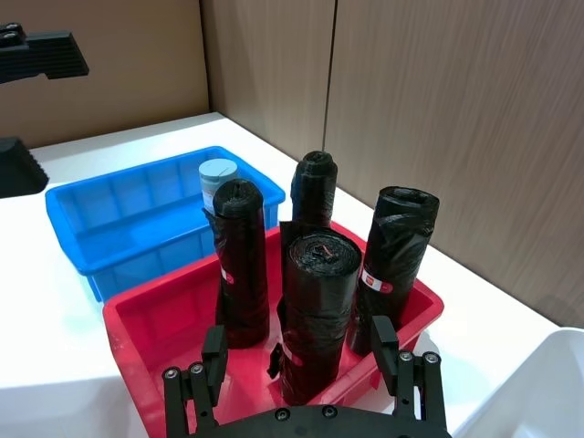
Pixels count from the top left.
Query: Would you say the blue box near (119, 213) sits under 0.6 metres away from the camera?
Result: Yes
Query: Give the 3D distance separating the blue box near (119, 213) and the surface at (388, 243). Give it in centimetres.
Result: ~38.0 centimetres
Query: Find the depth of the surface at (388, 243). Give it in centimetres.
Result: ~27.1 centimetres
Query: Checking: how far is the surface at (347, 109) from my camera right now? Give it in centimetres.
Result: ~53.0 centimetres
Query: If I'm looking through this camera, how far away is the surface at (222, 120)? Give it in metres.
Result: ~0.820 metres
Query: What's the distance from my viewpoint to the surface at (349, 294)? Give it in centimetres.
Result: ~21.8 centimetres
